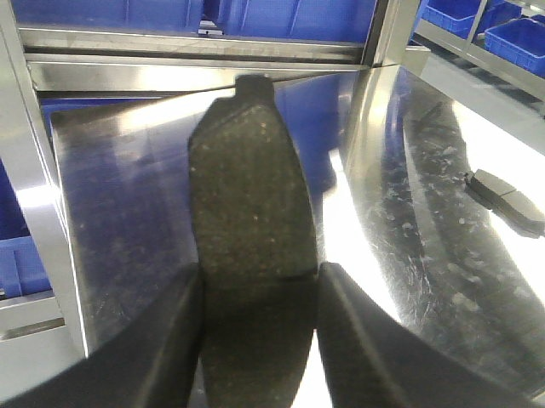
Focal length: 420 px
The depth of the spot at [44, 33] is 56 centimetres.
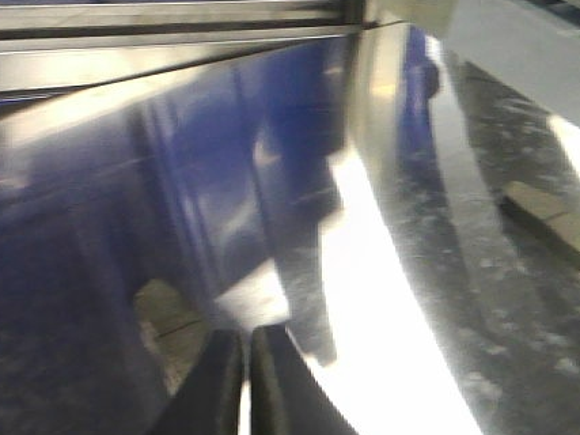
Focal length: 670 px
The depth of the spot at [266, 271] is 49 centimetres.
